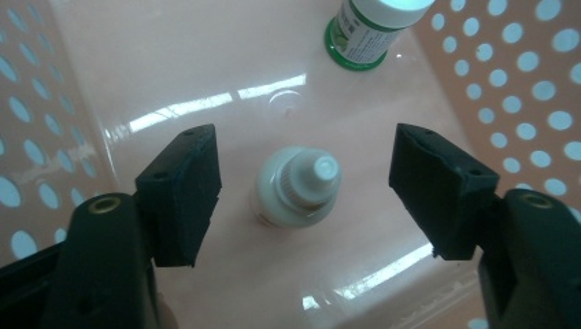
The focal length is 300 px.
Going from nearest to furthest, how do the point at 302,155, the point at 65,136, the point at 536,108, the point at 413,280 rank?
the point at 302,155
the point at 65,136
the point at 536,108
the point at 413,280

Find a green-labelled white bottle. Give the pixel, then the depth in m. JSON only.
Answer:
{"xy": [374, 30], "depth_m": 0.144}

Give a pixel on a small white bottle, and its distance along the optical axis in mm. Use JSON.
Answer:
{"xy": [296, 188], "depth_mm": 84}

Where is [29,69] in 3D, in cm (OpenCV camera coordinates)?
(-9.9, -3.6, 11.2)

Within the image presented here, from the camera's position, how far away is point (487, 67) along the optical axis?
15.3cm

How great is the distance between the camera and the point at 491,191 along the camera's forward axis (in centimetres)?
6.9

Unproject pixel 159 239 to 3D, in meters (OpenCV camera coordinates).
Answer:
(-0.031, 0.017, 0.069)

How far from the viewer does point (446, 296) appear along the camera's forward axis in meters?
0.162

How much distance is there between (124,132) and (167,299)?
0.085 meters

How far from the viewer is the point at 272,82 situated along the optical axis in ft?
0.551

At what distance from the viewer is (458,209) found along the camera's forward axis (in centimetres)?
7.1

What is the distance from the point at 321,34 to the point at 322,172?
0.430ft

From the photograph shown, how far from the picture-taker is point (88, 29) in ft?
0.513

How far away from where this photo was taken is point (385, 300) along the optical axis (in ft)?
0.515

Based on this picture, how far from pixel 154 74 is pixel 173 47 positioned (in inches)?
0.75

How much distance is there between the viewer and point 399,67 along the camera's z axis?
0.183 m

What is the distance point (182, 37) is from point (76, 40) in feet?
0.176

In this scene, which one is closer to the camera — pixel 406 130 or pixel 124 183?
pixel 406 130

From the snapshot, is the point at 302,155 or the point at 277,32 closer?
the point at 302,155
